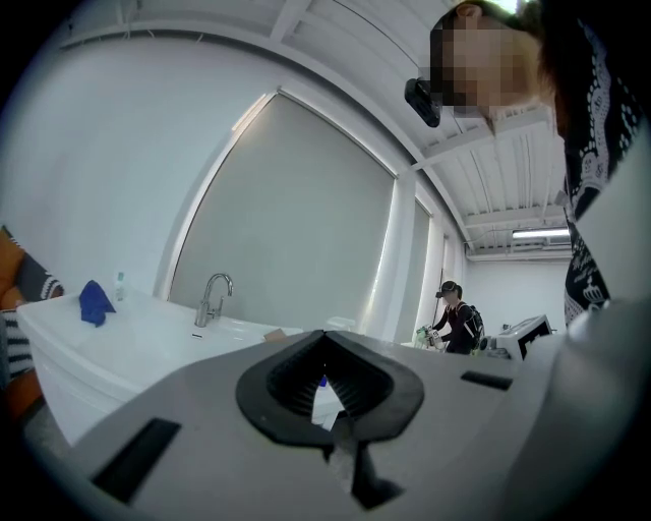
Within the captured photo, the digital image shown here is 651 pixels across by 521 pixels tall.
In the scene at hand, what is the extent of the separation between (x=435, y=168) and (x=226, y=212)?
8.361 feet

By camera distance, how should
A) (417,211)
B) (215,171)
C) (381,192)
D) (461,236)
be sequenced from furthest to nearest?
(461,236), (417,211), (381,192), (215,171)

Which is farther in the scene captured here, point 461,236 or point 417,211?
point 461,236

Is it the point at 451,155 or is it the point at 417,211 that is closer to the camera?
the point at 451,155

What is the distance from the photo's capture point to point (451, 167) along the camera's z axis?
5.282 feet

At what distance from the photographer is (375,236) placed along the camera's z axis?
58.95 inches

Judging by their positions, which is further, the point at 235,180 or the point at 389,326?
the point at 389,326

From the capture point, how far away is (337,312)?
1226mm

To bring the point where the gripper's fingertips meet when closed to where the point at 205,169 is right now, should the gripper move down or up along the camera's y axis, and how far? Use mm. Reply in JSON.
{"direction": "up", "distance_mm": 529}

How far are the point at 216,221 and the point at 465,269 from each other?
4.805 metres

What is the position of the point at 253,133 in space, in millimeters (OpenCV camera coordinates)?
(-502, -893, 873)

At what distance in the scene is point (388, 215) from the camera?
1624 millimetres

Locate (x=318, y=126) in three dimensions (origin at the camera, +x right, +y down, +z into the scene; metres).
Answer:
(-0.045, -1.208, 1.164)

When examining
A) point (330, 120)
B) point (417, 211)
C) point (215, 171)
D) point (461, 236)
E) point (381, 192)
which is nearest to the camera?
point (215, 171)

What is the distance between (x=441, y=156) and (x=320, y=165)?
145.4cm

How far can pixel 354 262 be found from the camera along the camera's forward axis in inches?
52.45

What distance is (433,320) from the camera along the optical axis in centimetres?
220.8

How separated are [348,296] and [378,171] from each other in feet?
4.663

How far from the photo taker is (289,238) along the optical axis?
3.334 feet

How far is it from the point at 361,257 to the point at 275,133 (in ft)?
4.130

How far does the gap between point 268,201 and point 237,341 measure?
0.817 meters

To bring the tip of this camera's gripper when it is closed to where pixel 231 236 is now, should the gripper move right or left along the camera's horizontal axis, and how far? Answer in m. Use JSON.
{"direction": "left", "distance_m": 0.550}

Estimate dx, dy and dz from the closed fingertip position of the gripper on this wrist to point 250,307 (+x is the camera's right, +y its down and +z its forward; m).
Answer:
(-0.454, 0.254, 0.756)

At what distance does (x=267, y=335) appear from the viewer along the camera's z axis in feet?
2.154

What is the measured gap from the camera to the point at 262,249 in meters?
0.922

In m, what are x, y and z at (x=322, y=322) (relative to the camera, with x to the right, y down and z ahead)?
(-0.006, 0.503, 1.148)

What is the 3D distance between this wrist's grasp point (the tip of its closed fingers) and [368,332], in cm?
151.7
